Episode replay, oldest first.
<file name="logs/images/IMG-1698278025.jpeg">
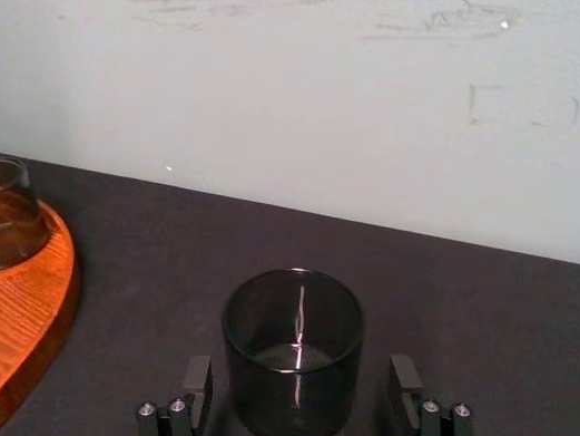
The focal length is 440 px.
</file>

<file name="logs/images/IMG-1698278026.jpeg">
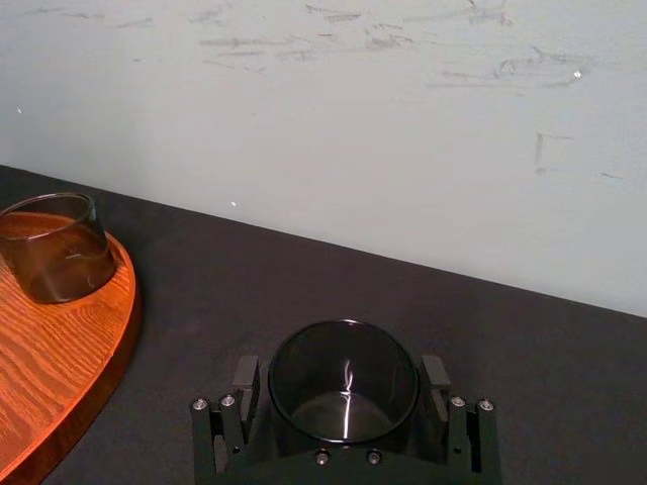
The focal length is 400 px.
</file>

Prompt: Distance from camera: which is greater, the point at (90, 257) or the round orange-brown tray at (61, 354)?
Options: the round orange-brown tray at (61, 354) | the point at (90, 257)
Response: the point at (90, 257)

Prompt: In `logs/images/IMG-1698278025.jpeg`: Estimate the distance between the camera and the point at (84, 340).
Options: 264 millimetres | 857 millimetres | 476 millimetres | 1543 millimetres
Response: 264 millimetres

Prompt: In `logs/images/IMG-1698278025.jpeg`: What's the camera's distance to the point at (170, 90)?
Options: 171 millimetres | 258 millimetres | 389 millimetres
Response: 389 millimetres

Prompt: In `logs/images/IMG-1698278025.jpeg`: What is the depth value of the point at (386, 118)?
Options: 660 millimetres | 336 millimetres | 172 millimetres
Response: 336 millimetres

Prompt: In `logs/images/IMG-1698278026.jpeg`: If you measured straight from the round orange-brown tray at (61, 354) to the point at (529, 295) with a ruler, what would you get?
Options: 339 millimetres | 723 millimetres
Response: 339 millimetres

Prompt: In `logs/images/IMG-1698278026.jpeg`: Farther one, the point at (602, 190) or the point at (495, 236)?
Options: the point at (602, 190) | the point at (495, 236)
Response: the point at (495, 236)

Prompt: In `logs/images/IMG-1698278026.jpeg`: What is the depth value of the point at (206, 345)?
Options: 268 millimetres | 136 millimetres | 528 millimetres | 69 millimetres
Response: 268 millimetres

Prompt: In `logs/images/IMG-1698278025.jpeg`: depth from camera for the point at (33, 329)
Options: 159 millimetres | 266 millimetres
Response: 266 millimetres

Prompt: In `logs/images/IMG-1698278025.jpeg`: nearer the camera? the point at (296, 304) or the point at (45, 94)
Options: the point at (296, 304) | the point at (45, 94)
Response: the point at (296, 304)

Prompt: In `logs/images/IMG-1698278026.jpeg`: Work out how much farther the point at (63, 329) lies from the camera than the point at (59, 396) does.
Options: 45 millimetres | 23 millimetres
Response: 45 millimetres

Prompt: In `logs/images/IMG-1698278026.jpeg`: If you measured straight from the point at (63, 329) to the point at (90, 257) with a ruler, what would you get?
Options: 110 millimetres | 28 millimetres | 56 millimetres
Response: 56 millimetres

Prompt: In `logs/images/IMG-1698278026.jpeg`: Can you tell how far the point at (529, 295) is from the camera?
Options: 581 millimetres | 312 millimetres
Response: 312 millimetres

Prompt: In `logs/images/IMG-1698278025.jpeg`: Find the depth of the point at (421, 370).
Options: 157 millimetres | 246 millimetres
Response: 246 millimetres

